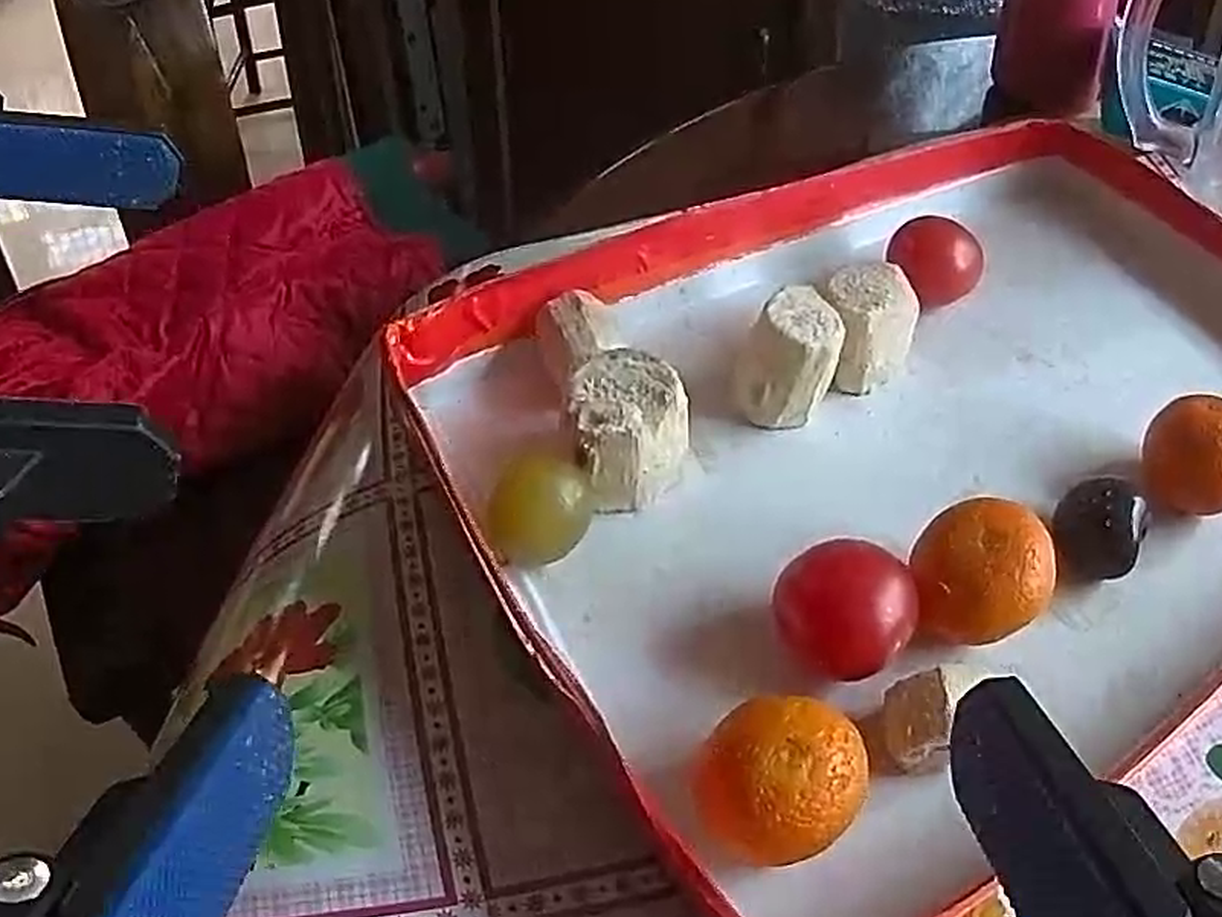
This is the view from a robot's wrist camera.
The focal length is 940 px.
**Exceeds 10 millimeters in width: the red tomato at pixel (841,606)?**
yes

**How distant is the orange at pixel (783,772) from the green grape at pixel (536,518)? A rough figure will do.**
88 millimeters

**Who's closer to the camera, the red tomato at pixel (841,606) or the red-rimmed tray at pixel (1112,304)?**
the red tomato

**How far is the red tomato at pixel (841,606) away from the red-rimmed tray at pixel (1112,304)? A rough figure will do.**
194 millimeters

